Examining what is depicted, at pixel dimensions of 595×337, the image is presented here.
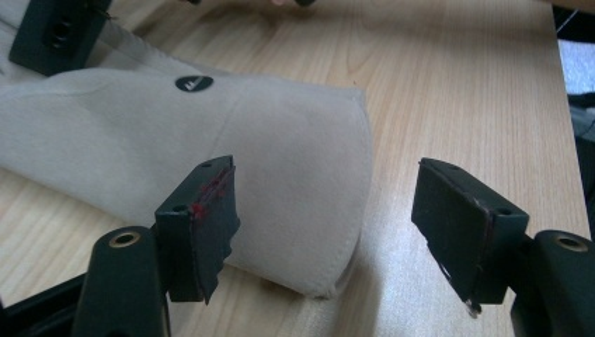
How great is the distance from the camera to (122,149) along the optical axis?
11.2 centimetres

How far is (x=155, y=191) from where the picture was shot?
105 millimetres

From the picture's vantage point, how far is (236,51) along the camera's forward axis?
0.18 m

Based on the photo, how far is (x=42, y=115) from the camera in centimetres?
11.1

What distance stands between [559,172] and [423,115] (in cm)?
7.1

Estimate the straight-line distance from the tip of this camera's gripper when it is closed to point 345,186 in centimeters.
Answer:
1.9

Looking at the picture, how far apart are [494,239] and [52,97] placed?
15.4 centimetres

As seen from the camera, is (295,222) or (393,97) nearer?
(295,222)

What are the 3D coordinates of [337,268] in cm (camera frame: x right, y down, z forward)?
(1.5, 3.7, 11.4)

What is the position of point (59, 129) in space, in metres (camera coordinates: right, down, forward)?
(-0.087, -0.014, 0.111)

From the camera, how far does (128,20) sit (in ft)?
0.64

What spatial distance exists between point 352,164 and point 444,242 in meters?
0.06

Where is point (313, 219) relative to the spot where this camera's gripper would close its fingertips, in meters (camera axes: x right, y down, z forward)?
(-0.003, 0.012, 0.005)

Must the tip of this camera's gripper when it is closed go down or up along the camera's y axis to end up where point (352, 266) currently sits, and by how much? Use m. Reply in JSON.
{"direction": "down", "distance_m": 0.031}

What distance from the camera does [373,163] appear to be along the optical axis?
0.15m

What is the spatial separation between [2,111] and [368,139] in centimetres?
14.4

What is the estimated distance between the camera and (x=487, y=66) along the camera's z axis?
0.626 ft

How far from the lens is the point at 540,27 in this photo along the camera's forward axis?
0.713 feet

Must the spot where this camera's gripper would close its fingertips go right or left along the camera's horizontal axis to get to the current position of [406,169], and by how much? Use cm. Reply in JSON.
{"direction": "right", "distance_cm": 4.2}

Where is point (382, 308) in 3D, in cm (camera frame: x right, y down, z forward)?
(3.1, 5.2, 11.2)

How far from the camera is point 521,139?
0.16 metres

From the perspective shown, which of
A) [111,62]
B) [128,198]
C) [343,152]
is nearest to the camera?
[128,198]

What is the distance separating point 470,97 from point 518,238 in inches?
5.25

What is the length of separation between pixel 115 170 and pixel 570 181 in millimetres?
202

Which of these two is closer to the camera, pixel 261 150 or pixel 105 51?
pixel 261 150

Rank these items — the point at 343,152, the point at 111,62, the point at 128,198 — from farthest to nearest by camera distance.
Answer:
the point at 111,62 → the point at 343,152 → the point at 128,198

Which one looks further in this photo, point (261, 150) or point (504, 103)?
point (504, 103)
